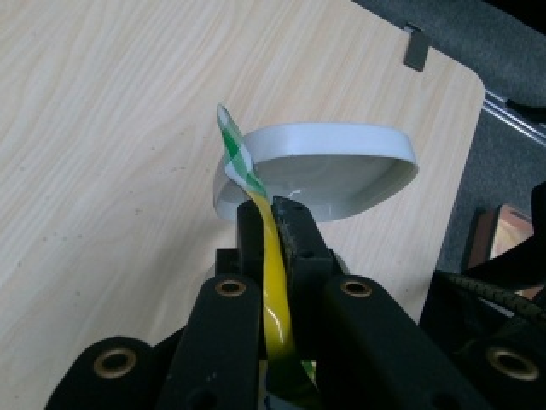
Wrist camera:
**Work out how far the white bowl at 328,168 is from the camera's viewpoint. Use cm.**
15.2

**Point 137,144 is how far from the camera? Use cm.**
28.6

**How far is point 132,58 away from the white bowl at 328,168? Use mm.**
236

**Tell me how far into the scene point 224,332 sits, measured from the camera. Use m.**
0.060

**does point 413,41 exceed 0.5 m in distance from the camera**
nope

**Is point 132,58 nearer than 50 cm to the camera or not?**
yep

